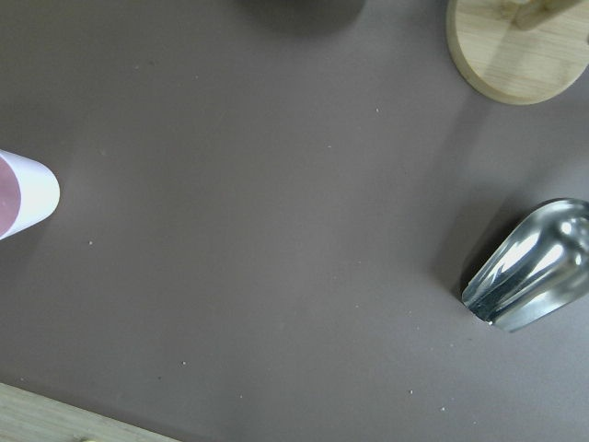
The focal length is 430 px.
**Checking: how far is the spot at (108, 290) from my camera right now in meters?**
0.400

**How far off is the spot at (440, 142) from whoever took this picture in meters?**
0.412

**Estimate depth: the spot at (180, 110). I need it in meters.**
0.390

